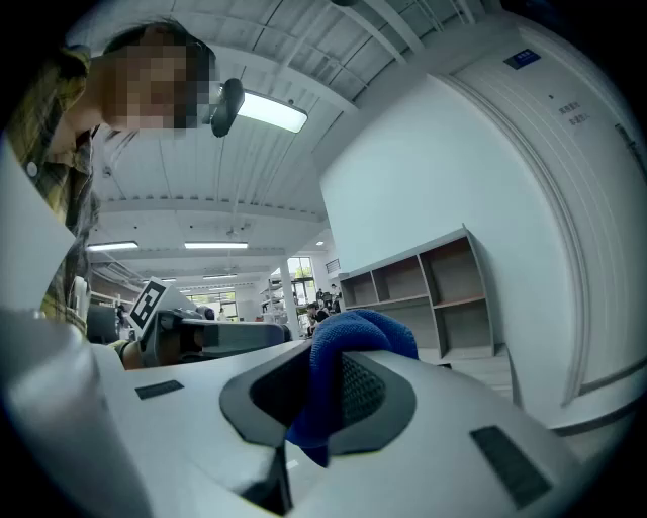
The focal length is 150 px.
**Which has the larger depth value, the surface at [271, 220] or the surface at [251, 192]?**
The surface at [271, 220]

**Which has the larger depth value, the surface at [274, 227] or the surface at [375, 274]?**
The surface at [274, 227]

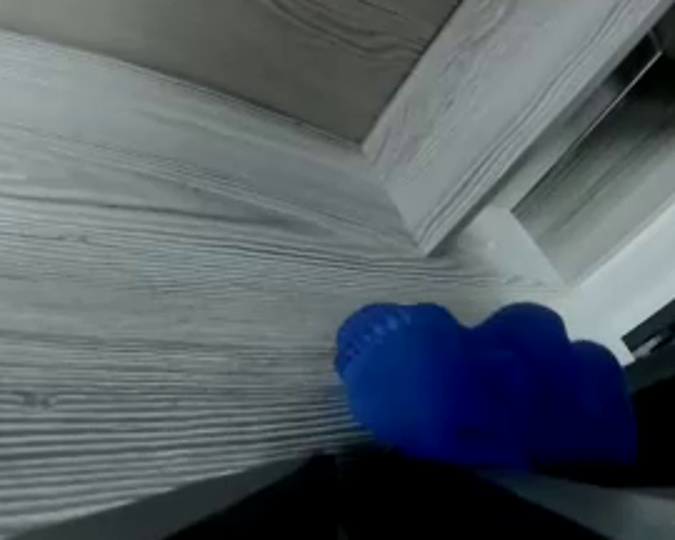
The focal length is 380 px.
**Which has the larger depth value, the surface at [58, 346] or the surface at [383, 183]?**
The surface at [383, 183]

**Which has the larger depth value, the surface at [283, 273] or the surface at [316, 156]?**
The surface at [316, 156]

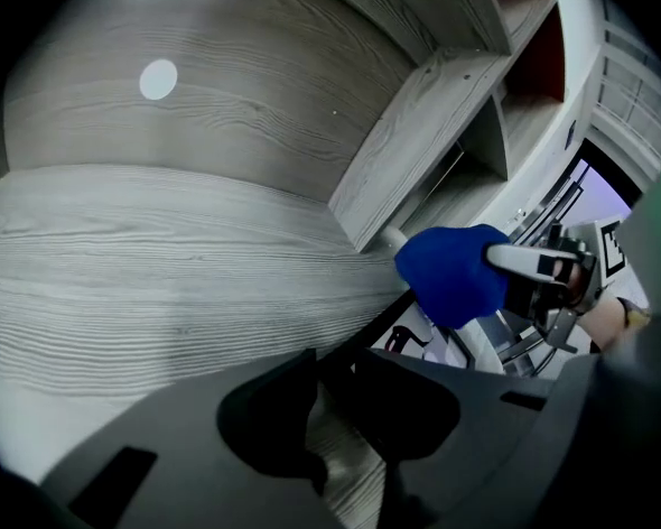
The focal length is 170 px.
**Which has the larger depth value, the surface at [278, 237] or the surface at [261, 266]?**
The surface at [278, 237]

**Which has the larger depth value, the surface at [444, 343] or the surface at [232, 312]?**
The surface at [444, 343]

